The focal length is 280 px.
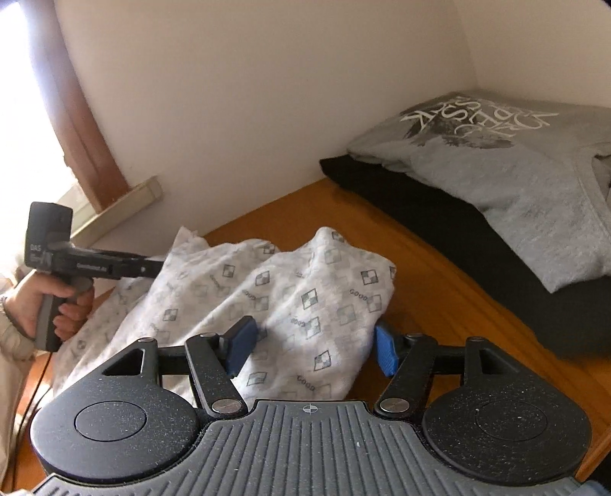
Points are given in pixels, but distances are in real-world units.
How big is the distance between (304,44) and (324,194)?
0.216 m

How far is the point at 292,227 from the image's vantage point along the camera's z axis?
12.43 inches

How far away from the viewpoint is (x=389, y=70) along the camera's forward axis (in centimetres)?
34.9

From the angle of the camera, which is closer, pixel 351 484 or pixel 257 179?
pixel 351 484

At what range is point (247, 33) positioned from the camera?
29.2cm

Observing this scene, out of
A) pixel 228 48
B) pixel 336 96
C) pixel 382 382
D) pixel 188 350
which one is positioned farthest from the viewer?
pixel 336 96

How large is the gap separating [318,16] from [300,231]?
1.005 ft

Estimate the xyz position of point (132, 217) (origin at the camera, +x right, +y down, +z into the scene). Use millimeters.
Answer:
(-259, -52, 367)

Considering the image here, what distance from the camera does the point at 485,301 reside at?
0.144 metres

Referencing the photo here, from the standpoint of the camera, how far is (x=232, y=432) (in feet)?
0.160

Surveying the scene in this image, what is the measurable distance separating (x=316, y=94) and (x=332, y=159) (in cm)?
9.7

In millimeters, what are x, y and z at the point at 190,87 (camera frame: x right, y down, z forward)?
(-153, -216, 308)

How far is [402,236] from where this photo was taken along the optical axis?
0.227m

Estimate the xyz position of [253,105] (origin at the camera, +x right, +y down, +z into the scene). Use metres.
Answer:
(-0.071, -0.194, 0.340)

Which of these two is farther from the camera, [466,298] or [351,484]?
[466,298]

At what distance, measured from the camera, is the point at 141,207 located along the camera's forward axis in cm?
33.9

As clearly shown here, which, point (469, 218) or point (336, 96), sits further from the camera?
point (336, 96)

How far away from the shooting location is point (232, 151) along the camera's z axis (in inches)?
14.23

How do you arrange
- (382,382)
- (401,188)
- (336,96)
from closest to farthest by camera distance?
(382,382)
(401,188)
(336,96)

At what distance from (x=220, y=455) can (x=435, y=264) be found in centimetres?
18.3

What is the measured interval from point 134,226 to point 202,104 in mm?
205

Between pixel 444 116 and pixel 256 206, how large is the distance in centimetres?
28.1

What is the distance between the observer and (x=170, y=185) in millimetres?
360
